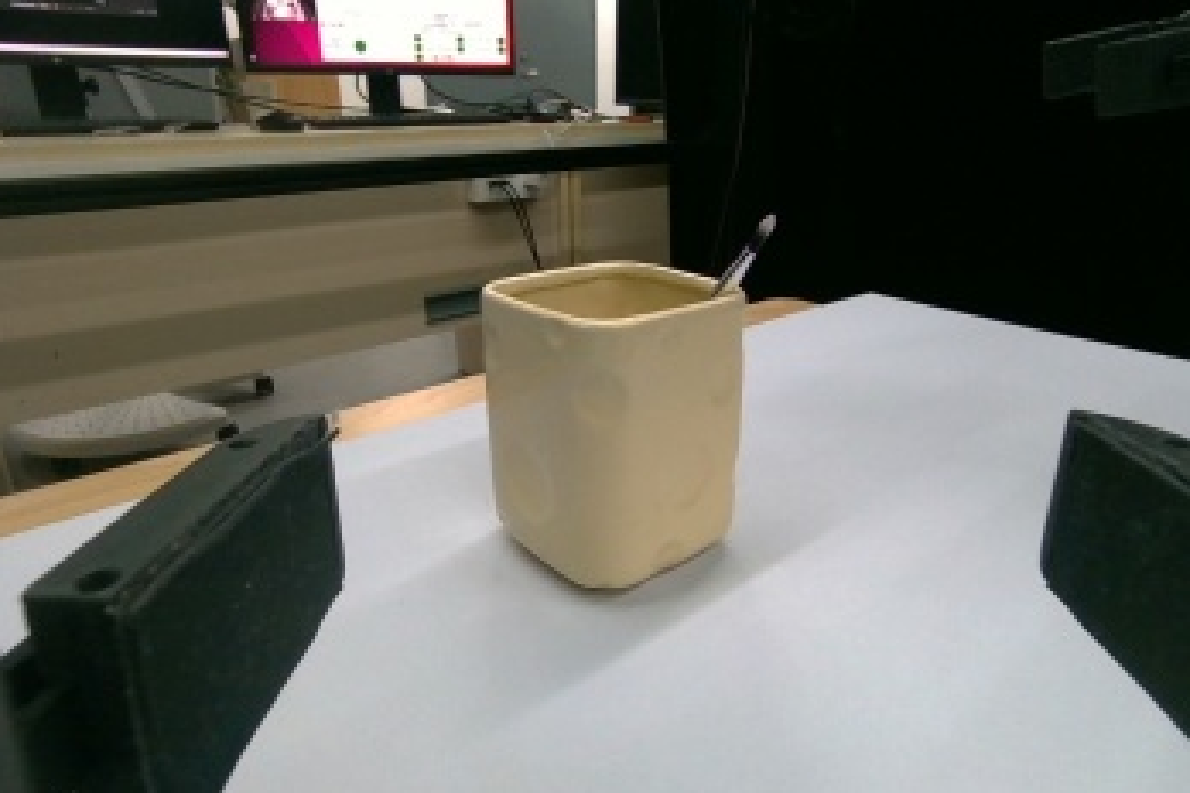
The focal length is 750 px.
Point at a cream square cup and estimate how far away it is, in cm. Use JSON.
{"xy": [610, 336], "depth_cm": 23.8}
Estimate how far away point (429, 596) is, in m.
0.284
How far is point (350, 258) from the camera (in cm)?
141.4
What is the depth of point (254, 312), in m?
1.343
